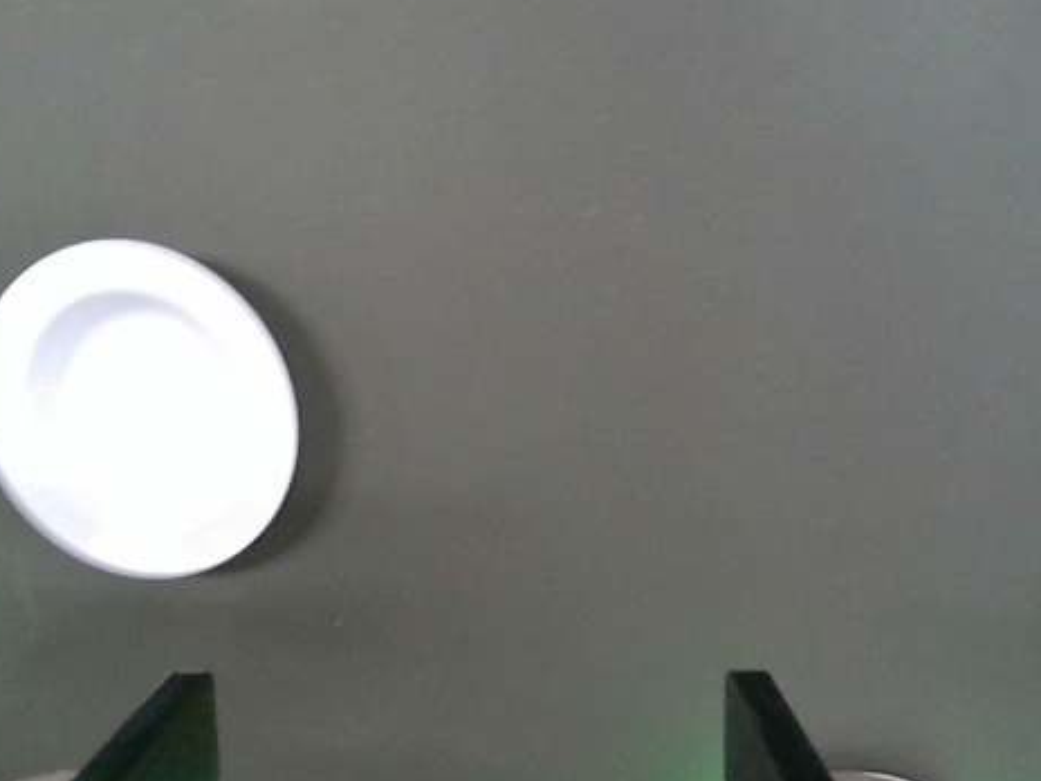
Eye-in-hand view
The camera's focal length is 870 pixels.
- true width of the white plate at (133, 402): 0.220 m
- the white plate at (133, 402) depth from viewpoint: 0.575 m
